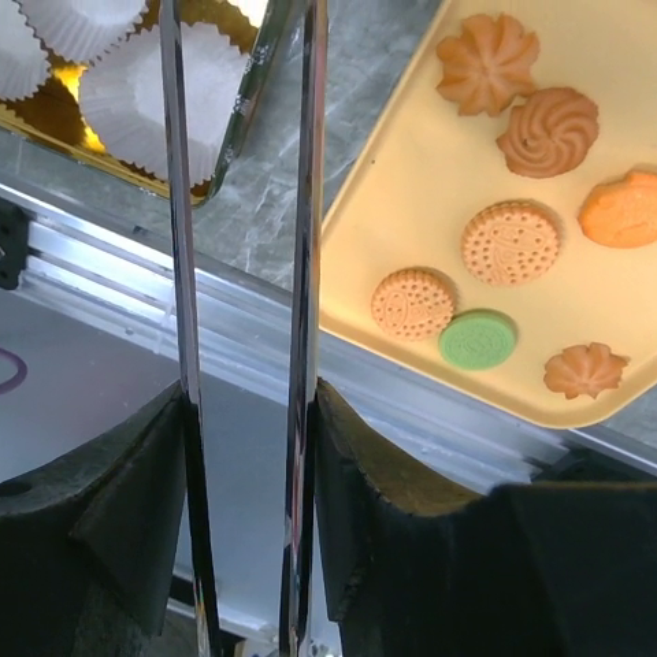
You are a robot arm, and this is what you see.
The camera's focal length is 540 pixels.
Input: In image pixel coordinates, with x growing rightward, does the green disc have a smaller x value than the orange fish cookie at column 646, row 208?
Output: yes
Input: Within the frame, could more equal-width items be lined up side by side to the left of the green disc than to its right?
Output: yes
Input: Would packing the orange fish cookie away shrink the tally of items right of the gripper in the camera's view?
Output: yes
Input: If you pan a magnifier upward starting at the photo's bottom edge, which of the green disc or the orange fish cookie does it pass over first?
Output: the green disc
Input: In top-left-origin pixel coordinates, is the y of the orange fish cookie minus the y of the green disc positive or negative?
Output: negative
